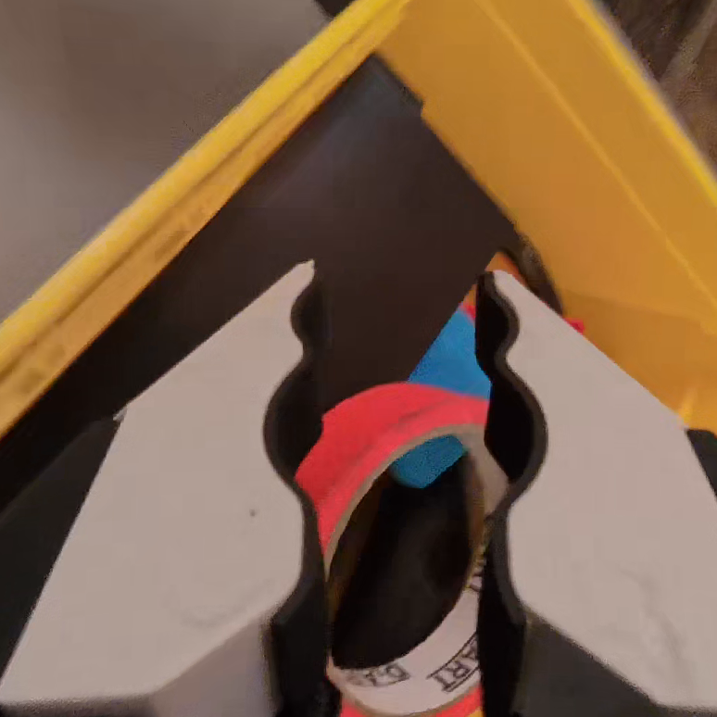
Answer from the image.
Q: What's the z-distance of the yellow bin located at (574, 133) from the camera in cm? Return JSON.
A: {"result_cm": 26.6}
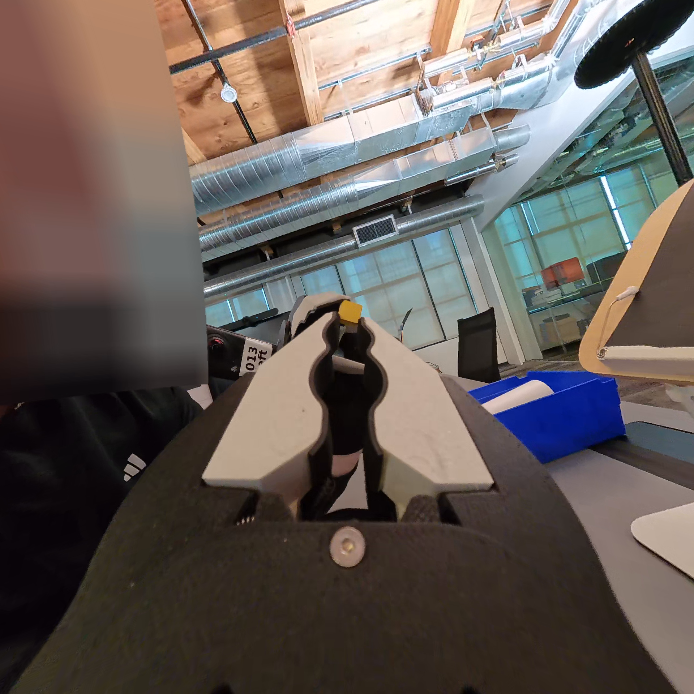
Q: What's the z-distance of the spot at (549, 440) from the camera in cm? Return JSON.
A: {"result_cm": 45.6}
